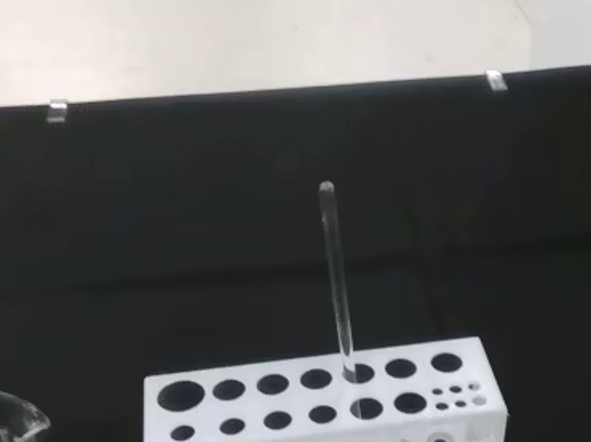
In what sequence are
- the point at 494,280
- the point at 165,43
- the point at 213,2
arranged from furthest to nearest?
the point at 213,2
the point at 165,43
the point at 494,280

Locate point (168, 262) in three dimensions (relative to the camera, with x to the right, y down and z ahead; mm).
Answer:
(-114, 38, 891)

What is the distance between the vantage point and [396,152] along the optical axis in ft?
3.376

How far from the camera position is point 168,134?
3.524 feet

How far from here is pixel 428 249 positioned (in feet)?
2.917

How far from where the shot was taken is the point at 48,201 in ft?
3.208

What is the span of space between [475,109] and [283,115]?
215mm

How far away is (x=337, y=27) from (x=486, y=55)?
0.447m

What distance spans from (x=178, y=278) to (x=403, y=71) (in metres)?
1.879

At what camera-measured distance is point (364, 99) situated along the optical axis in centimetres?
112.3

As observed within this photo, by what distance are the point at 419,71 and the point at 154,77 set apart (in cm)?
70.4

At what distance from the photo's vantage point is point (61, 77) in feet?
8.739

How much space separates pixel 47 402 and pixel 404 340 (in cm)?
28.2

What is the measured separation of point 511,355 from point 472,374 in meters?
0.150

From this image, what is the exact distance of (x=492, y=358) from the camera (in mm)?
769

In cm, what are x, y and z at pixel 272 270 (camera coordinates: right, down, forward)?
(-2.1, 4.4, 87.6)

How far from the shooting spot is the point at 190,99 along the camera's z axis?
113.4 centimetres

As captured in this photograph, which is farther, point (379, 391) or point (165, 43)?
point (165, 43)

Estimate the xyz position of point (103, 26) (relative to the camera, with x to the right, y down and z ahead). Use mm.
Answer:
(-544, -554, 2904)

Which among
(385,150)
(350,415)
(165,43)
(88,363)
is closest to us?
(350,415)

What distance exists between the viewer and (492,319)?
80.6 cm

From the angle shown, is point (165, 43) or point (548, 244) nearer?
point (548, 244)

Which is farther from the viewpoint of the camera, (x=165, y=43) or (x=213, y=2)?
(x=213, y=2)
